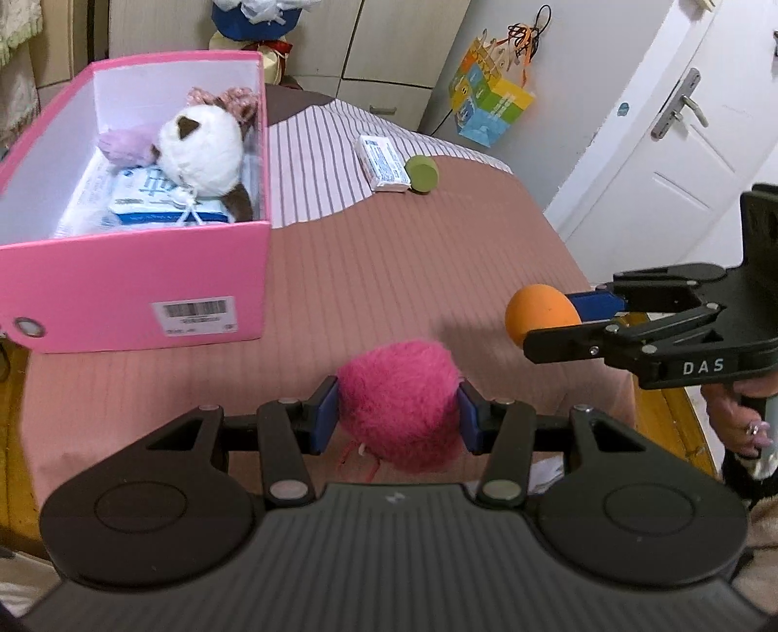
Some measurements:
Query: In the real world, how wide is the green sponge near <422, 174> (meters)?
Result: Looks like 0.034 m.
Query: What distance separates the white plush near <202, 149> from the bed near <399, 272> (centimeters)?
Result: I'd say 20.1 cm.
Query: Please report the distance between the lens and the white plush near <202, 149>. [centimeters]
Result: I'd say 24.0 cm.
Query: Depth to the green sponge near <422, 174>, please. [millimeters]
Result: 391 mm from the camera.
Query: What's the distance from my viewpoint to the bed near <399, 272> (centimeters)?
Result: About 32.5 cm.
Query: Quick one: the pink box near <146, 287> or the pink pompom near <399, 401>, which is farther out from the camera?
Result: The farther one is the pink box.
